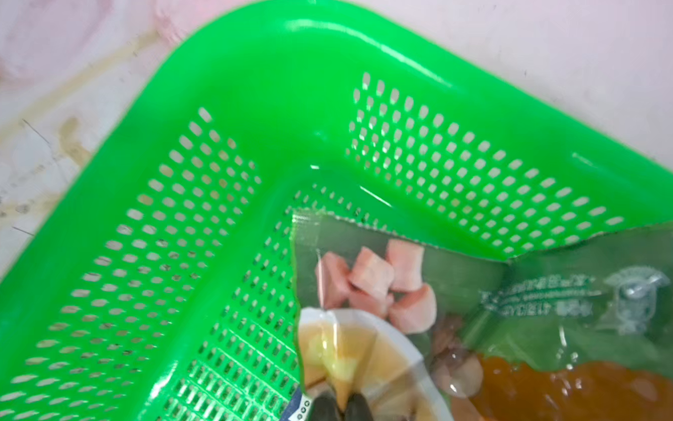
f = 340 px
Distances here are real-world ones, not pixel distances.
The vector from point (130, 332) to point (370, 178) has a length of 15.4 cm.
In camera coordinates, point (80, 146) has a depth of 24.2 cm.
By my estimate, point (370, 178) is 21.1 cm from the camera.
The camera's distance to point (78, 44) comes out to 26.0 cm.
The direct distance between point (411, 95) and point (78, 44) works out to 26.4 cm.
The vector from point (80, 146) to point (477, 85) has a length of 26.2 cm.
Between point (482, 380) and point (130, 332), the one that comes first in depth is point (482, 380).
The estimated depth of point (477, 85) from the camera is 13.9 cm.
